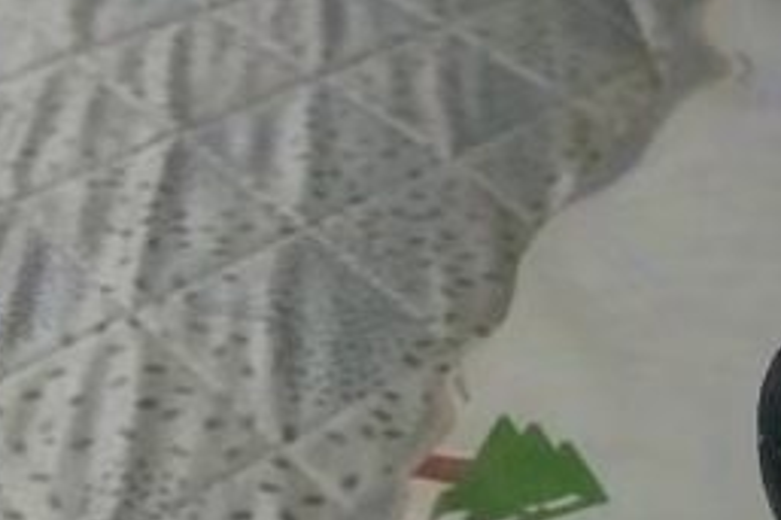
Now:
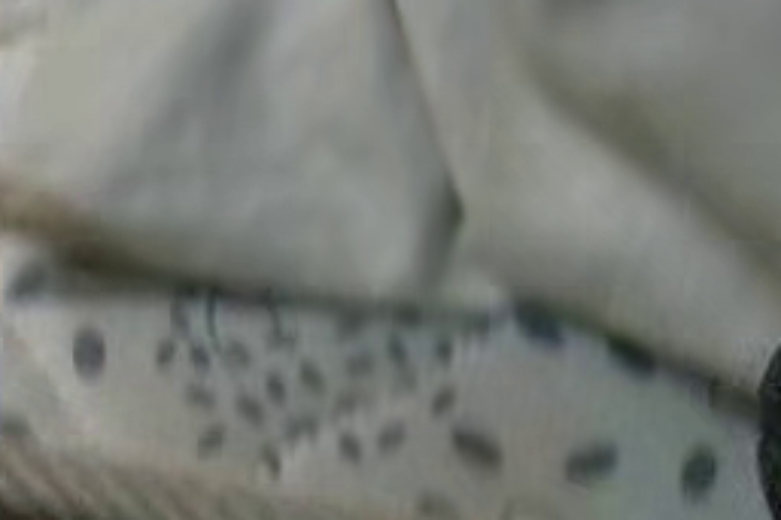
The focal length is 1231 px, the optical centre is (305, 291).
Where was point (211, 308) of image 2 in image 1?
out of view
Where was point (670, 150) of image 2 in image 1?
out of view
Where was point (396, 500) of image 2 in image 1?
out of view
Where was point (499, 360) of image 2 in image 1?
out of view
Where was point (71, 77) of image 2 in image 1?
out of view
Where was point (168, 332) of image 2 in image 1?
out of view
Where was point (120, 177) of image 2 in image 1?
out of view
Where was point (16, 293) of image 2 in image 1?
out of view
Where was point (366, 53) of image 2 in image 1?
out of view
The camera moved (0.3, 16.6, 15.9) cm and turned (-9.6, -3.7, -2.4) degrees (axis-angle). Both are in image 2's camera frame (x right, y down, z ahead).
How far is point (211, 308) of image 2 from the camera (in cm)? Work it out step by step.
Same point in image 1: out of view, so can't triangulate
Depth by eye ≈ 20.2 cm
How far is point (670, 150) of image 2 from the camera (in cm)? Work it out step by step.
Same point in image 1: out of view, so can't triangulate
Depth by eye ≈ 16.6 cm
